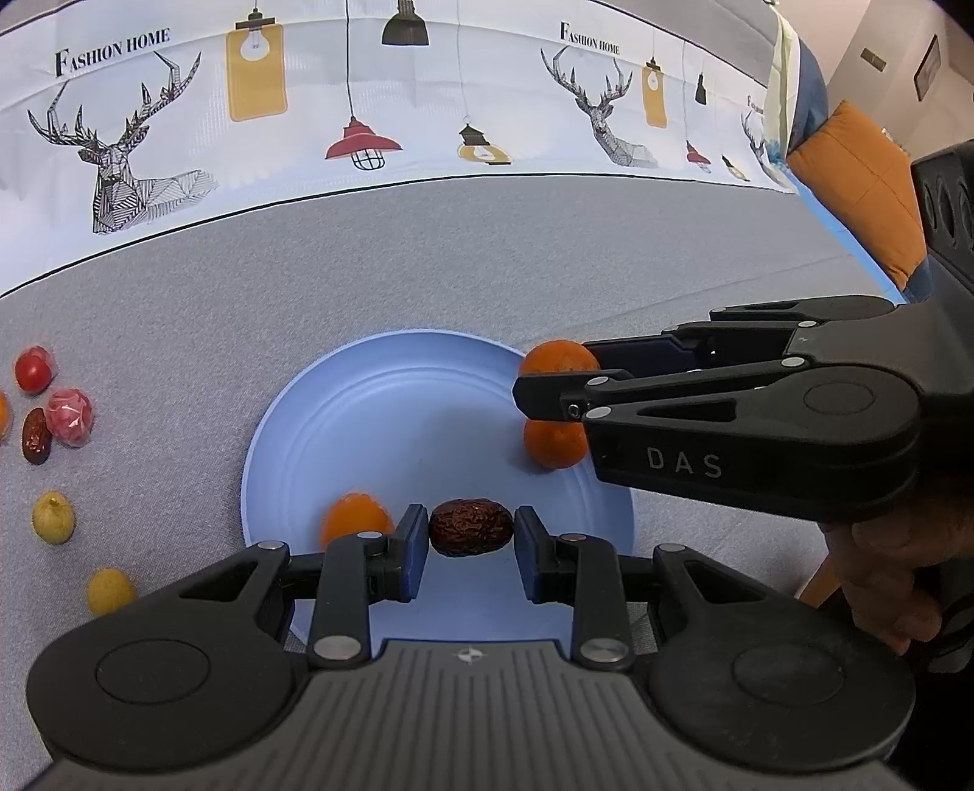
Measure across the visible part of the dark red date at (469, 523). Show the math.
Actual size ≈ 1.9 cm
Endpoints: (469, 499), (471, 556)
Apparent size = √((471 − 469)² + (556 − 499)²) = 57 px
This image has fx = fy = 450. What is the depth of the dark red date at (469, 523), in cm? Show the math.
Depth = focal length × actual size / apparent size = 450 × 1.9 / 57 = 15.0 cm
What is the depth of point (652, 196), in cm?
52.1
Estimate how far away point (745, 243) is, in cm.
53.7
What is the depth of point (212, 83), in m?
0.302
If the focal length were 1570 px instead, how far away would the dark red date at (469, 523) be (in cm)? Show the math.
Depth = focal length × actual size / apparent size = 1570 × 1.9 / 57 = 52.3 cm
